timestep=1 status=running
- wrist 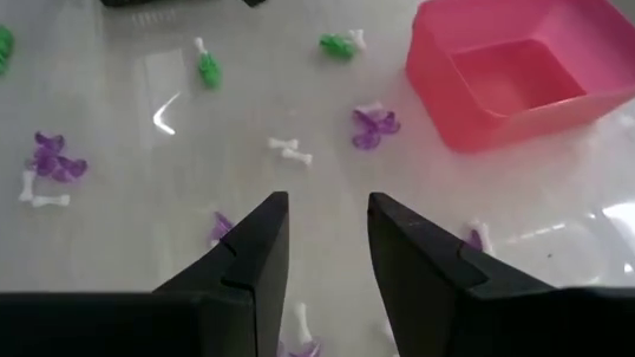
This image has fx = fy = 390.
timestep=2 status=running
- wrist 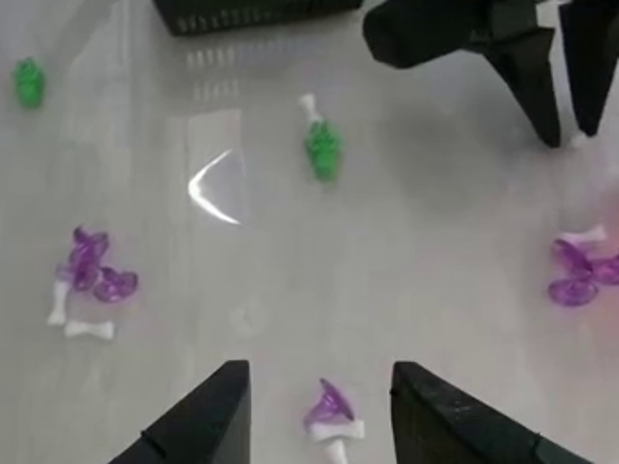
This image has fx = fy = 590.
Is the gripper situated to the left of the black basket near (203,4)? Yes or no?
No

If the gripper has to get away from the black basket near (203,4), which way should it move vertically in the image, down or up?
Down

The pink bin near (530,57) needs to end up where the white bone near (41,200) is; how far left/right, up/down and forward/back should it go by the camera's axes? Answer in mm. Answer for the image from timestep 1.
Left 423 mm / down 131 mm / back 113 mm

